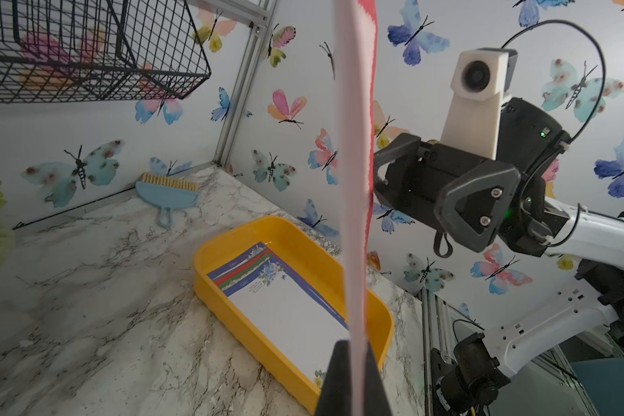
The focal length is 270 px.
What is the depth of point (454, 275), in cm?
80.0
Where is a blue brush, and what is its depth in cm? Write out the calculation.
Pixel: (170, 193)
Edges: (148, 172), (181, 208)
Apparent span = sqrt((181 - 148)^2 + (208 - 172)^2) = 49 px
Actual span: about 11.1 cm
Depth = focal length * actual span / apparent span = 270 * 11.1 / 49 = 61.2 cm
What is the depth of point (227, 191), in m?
0.718
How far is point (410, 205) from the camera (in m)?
0.240
